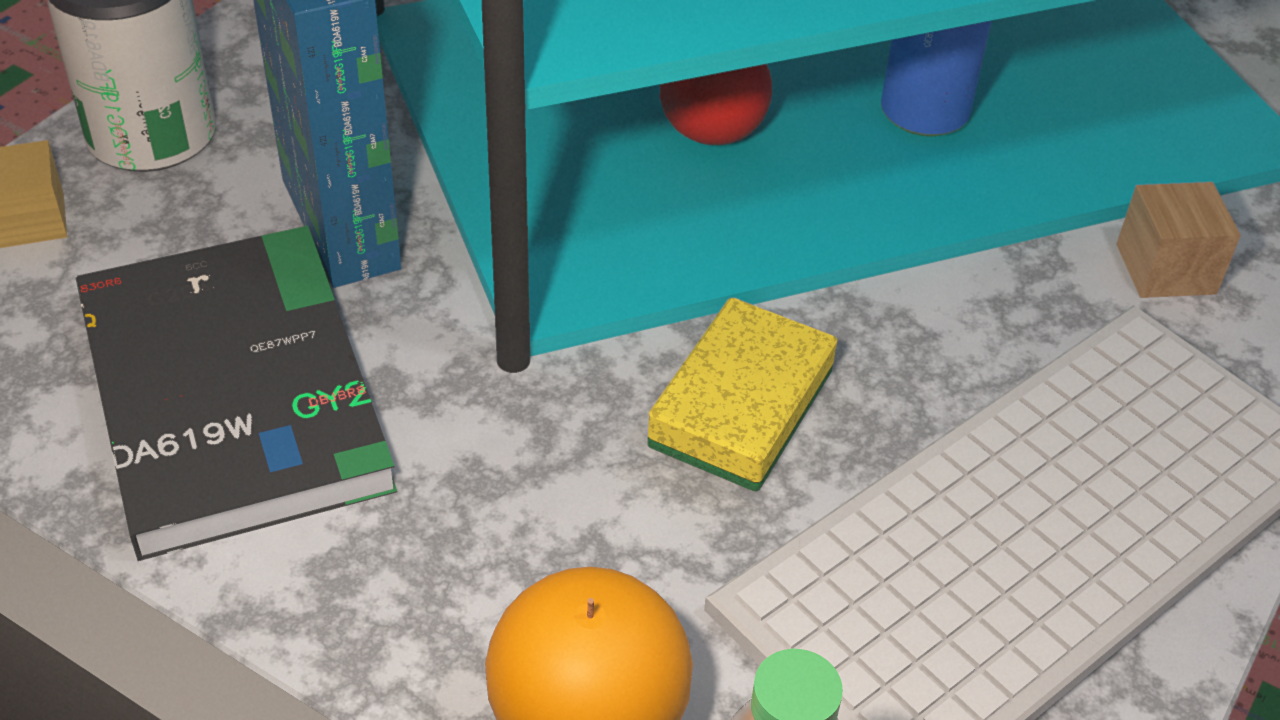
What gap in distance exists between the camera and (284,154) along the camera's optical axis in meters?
0.884

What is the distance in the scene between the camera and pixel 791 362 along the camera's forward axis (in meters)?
0.800

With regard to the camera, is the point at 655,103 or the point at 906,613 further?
the point at 655,103

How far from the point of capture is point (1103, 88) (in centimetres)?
98.9

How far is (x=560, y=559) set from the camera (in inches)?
29.33

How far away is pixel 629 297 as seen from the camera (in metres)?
0.849

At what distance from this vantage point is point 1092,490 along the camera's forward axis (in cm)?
76.3

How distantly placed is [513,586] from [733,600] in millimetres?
100

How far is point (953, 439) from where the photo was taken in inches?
30.91

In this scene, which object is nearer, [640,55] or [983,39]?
[640,55]

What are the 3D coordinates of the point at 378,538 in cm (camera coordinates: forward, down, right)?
(75.0, 8.2, -12.1)

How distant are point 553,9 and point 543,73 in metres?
0.049

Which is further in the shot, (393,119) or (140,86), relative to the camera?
(393,119)

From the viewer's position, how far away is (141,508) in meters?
0.732

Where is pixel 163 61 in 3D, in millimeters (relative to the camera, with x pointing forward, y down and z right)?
(873, -160, -256)

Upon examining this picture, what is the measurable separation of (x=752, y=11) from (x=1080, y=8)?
1.236ft

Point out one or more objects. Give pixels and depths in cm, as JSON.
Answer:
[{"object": "book", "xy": [230, 392], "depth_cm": 78.2}, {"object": "sponge", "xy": [741, 393], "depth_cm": 78.5}]

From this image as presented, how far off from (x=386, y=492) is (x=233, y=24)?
398 mm
